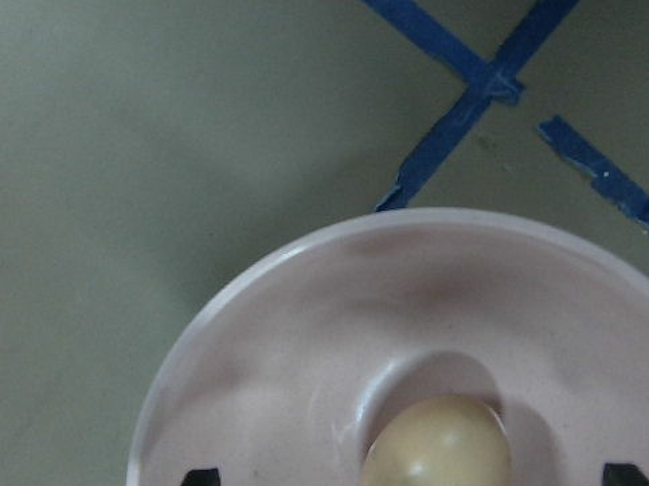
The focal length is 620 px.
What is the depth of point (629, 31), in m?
0.195
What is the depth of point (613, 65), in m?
0.197
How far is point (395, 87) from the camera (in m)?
0.201
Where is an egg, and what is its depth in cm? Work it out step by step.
Pixel: (437, 466)
Endpoints: (360, 483), (508, 483)
Size in the image = 508 - 360 = 148 px
True size ≈ 4.4 cm
Depth = focal length * true size / size in the image = 620 * 4.4 / 148 = 18.4 cm
